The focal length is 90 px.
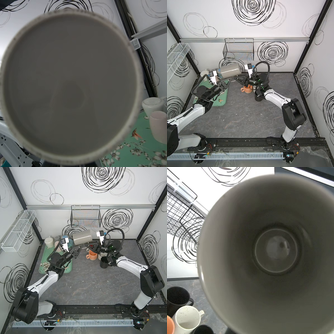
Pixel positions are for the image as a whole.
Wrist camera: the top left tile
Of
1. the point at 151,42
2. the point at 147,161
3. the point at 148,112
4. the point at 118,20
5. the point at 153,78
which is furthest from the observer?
the point at 153,78

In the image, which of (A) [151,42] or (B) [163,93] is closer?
(A) [151,42]

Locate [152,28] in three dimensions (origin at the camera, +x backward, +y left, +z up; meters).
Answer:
(-0.473, -0.305, 0.229)

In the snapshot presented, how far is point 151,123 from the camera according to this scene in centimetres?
44.3

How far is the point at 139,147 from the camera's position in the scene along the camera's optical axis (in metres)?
0.453

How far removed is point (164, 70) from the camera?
23.52 inches

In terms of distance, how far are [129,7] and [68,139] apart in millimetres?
745

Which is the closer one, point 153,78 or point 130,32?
point 130,32

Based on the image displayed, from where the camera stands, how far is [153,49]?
1.954 ft

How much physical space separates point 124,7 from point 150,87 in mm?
501

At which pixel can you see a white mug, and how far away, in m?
(152, 105), 0.522 m

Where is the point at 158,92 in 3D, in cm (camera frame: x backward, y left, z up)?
(-69.6, -47.6, -5.4)

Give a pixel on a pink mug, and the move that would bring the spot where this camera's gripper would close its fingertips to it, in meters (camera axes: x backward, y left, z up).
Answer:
[160,130], offset (-0.329, -0.315, -0.122)

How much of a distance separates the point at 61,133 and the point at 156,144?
534 mm

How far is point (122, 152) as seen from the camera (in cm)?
45.8

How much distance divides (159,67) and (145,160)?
1.531 ft

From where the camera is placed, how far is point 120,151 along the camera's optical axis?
1.525ft

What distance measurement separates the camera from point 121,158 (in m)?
0.438

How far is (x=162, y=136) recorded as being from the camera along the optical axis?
1.404 feet
